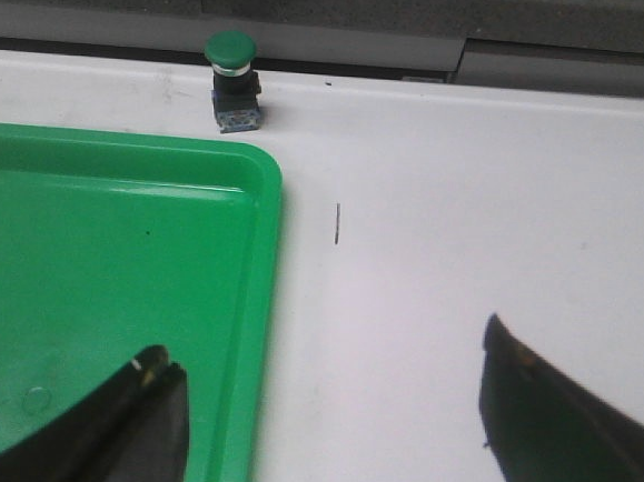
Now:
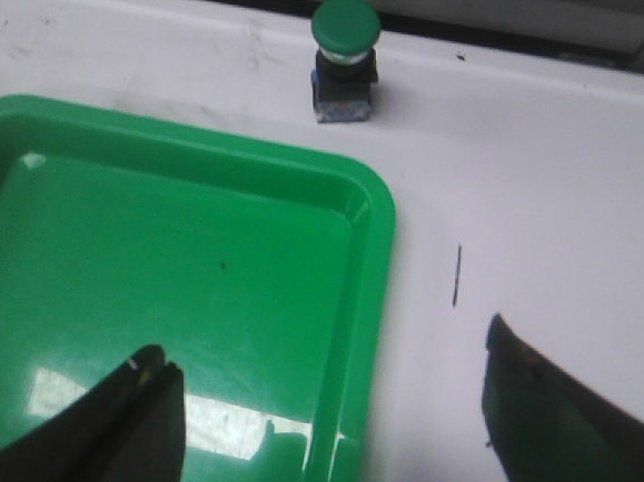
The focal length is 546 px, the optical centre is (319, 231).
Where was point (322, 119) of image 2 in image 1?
[223, 130]
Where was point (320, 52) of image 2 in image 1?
[215, 72]
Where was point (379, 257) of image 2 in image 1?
[273, 209]
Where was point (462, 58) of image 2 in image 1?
[329, 84]
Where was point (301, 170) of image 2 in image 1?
[207, 155]
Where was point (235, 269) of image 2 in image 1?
[158, 238]
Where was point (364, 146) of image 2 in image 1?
[258, 146]
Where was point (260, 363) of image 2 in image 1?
[184, 303]
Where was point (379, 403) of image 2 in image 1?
[284, 321]
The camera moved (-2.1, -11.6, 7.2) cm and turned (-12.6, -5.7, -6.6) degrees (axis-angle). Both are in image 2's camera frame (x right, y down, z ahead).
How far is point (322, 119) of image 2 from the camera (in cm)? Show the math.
In image 1: (223, 130)
Lens distortion: small
Without the rotation = (223, 130) rotated by (12.6, 5.7, 6.6) degrees = (294, -8)
Shift in y = -8 - 119 = -127 px
Pixels from centre = -8 - 231 = -239 px
Depth = (focal length * move down - pixels from centre * move ahead) / shift = (546 * (-11.6) - (-239) * 7.2) / (-127) = (-6333.6 - (-1720.8)) / (-127) = -4612.8 / (-127) = 36.3 cm
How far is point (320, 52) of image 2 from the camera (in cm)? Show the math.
In image 1: (215, 72)
Lens distortion: small
Without the rotation = (215, 72) rotated by (12.6, 5.7, 6.6) degrees = (291, -75)
Shift in y = -75 - 52 = -127 px
Pixels from centre = -75 - 231 = -306 px
Depth = (focal length * move down - pixels from centre * move ahead) / shift = (546 * (-11.6) - (-306) * 7.2) / (-127) = (-6333.6 - (-2203.2)) / (-127) = -4130.4 / (-127) = 32.5 cm
